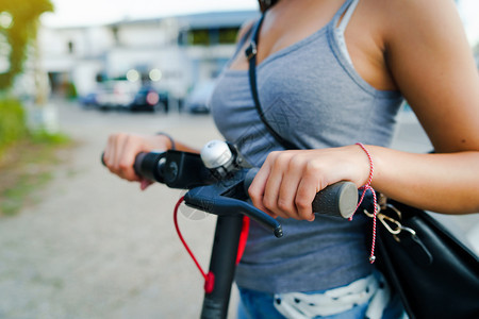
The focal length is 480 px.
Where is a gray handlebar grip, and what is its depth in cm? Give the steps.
Location: (326, 197)
Edges: (245, 179), (357, 203)
Size in pixels = sqrt((357 - 245)^2 + (203 - 179)^2) = 115 px
True size: about 11.8 cm
Distance = focal length * true size / size in pixels = 480 * 11.8 / 115 = 49.3 cm
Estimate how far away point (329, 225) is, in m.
0.729
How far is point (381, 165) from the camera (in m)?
0.566
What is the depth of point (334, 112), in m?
0.693
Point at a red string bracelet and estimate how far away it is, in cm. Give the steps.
Location: (374, 198)
Edges: (363, 145), (373, 262)
Size in pixels = sqrt((373 - 363)^2 + (262 - 145)^2) = 117 px
True size: about 13.5 cm
Distance = focal length * true size / size in pixels = 480 * 13.5 / 117 = 55.4 cm
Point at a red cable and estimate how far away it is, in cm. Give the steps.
Location: (205, 275)
Edges: (175, 205), (211, 291)
Size in pixels = sqrt((211 - 175)^2 + (291 - 205)^2) = 93 px
True size: about 13.2 cm
Distance = focal length * true size / size in pixels = 480 * 13.2 / 93 = 68.1 cm
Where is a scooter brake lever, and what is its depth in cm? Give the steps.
Location: (229, 203)
Edges: (190, 189), (281, 225)
Size in pixels = sqrt((281 - 190)^2 + (225 - 189)^2) = 98 px
True size: about 11.3 cm
Distance = focal length * true size / size in pixels = 480 * 11.3 / 98 = 55.3 cm
